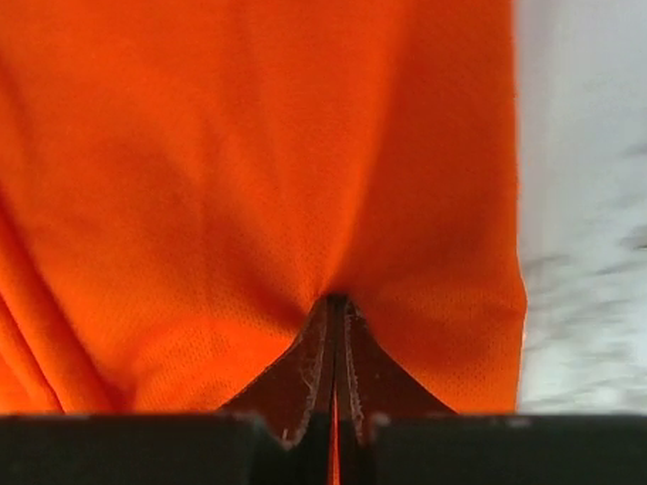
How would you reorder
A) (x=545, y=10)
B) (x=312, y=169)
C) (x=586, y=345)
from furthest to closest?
(x=586, y=345)
(x=312, y=169)
(x=545, y=10)

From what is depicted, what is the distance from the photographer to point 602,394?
0.165 meters

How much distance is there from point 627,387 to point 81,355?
0.162 m

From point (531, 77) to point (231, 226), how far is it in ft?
0.249

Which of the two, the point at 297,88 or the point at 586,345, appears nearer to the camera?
the point at 297,88

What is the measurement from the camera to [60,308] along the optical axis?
0.158 m

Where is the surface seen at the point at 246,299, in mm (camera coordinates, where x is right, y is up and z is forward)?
(-20, -15, 148)

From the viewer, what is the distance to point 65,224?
14.3 cm

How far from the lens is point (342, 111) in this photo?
0.388 feet

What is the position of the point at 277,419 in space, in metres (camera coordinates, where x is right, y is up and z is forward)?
(-0.006, -0.024, 0.075)

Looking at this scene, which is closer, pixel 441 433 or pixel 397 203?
pixel 441 433

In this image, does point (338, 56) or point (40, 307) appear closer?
point (338, 56)

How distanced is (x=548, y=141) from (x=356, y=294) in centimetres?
5.9

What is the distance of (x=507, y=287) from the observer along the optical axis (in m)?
0.139

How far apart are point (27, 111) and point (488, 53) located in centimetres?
10.2

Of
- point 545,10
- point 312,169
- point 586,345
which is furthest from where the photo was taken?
point 586,345

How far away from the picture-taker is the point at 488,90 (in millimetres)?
113

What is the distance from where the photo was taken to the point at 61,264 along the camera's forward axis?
15.0 centimetres

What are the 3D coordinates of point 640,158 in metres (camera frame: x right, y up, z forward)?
(0.070, 0.019, 0.120)

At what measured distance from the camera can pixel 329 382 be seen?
0.302ft

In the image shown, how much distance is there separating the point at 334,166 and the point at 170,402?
0.092m

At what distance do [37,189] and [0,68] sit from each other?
0.029m

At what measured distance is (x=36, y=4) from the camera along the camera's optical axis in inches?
4.49
